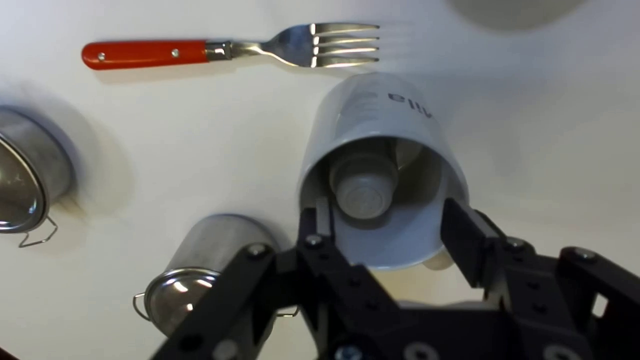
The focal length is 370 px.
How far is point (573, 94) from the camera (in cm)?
23.7
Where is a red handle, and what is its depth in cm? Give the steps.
Pixel: (121, 54)
Edges: (82, 56), (205, 52)
Size in the image = √((205 − 82)² + (56 − 52)²) = 123 px
True size ≈ 8.1 cm
Depth = focal length × true size / size in the image = 370 × 8.1 / 123 = 24.4 cm
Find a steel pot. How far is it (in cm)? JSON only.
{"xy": [36, 170], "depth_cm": 25.9}
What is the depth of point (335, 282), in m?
0.10
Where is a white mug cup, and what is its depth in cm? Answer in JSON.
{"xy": [372, 108], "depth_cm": 18.7}
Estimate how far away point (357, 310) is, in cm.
8.7
